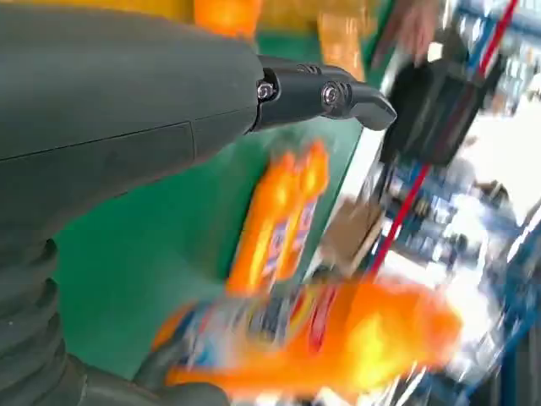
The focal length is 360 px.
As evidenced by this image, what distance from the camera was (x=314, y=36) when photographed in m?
0.514

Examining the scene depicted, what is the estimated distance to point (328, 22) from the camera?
1.563ft

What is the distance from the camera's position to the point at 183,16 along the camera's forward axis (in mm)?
322

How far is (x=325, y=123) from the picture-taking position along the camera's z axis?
0.702 meters

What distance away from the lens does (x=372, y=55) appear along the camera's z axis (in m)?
0.726

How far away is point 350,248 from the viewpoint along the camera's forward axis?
3.625ft

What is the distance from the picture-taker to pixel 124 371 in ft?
1.675

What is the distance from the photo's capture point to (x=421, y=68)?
35.55 inches

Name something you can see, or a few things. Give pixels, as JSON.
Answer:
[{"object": "held bottle", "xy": [310, 338]}]
